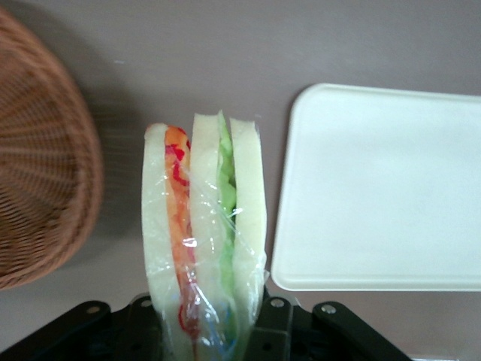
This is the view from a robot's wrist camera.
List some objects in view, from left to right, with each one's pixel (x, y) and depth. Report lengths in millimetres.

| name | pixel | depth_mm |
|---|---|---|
| brown wicker basket | [51, 172] | 304 |
| white tray | [381, 190] | 360 |

